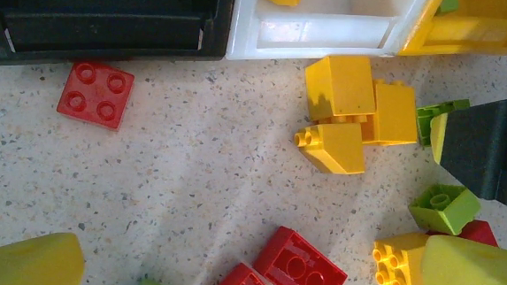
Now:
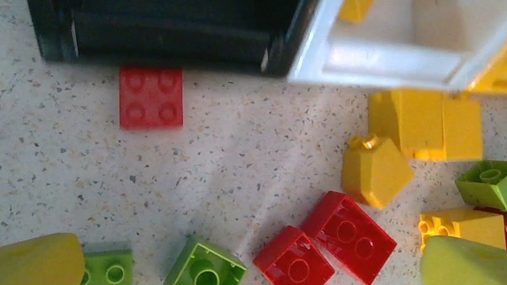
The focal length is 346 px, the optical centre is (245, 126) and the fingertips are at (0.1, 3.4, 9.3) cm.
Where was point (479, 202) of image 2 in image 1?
[430, 226]
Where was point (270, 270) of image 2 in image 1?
out of view
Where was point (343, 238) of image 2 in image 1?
[293, 274]
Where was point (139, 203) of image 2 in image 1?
[88, 250]
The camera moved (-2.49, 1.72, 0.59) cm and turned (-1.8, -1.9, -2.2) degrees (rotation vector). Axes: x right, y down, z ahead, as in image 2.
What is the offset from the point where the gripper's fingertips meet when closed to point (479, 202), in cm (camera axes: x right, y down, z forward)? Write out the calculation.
In image 1: (430, 226)
Lens distortion: small
Corrected for the turn = (430, 226) rotated by (1.8, 1.9, 2.2) degrees = (439, 223)
Parallax in x = 439 - 479 = -40 px
Pixels from centre = 439 - 245 = 194 px
Depth = (focal length · move right - pixels from centre · move ahead) / parallax = (346 · (-2.49) - 194 · 0.59) / (-40) = (-861.54 - 114.46) / (-40) = -976 / (-40) = 24.4 cm
Right of the camera ≈ 16.7 cm
Down from the camera ≈ 5.5 cm
From the fingertips = (right, down, depth) - fingertips = (16.7, 5.5, 24.4) - (0.1, 3.4, 9.3) = (16.6, 2.1, 15.1) cm
Between the fingers? no
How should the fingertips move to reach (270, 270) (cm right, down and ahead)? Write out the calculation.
In image 1: out of view, so can't triangulate
Estimated depth ≈ 19.1 cm
Right of the camera = (x - centre x) · depth / focal length = (270 - 245) · 19.1 / 346 = 1.4 cm
Down from the camera = (y - centre y) · depth / focal length = (270 - 126) · 19.1 / 346 = 7.9 cm
From the fingertips = (right, down, depth) - fingertips = (1.4, 7.9, 19.1) - (0.1, 3.4, 9.3) = (1.3, 4.5, 9.8) cm
Between the fingers? no
